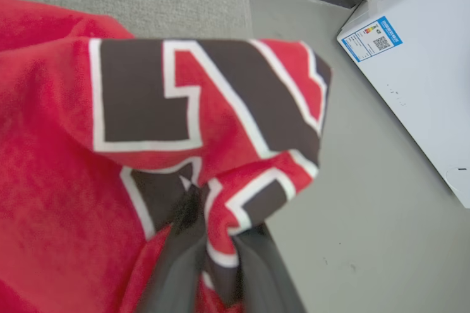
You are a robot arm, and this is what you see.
| object width the blue label | 69 mm. |
| the blue label span | 111 mm. |
| the white washing machine range from camera | 719 mm. |
